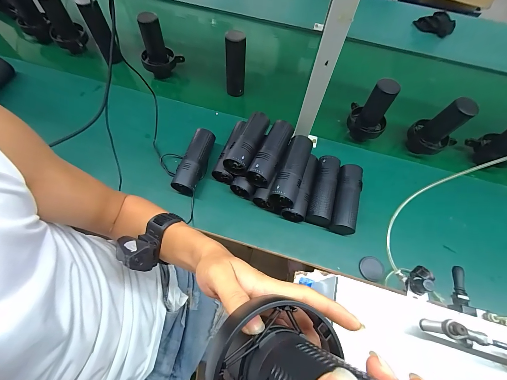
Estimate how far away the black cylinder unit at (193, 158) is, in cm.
57.8
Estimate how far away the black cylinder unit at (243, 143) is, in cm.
54.8
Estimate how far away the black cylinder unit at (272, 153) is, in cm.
53.8
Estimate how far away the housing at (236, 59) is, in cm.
65.7
